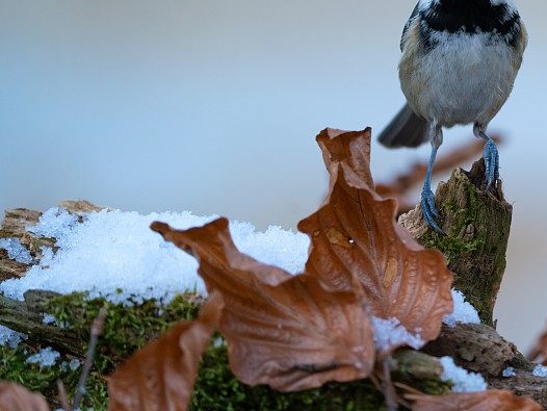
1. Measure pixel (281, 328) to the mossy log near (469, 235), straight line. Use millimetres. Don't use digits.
Ninety-five millimetres
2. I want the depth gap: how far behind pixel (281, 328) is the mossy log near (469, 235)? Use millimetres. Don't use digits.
Seventy-nine millimetres
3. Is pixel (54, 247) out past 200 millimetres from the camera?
Yes
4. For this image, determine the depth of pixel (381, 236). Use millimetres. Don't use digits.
Three hundred seventy-nine millimetres
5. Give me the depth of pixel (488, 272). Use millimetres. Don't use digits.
Four hundred thirty-one millimetres
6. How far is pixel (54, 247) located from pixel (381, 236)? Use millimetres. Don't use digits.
One hundred one millimetres
